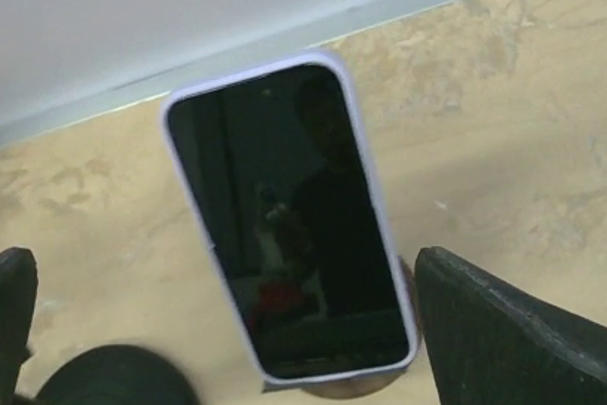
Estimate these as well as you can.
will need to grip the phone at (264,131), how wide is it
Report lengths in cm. My estimate is 7.3 cm.
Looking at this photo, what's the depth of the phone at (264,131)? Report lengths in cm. Looks like 24.3 cm.
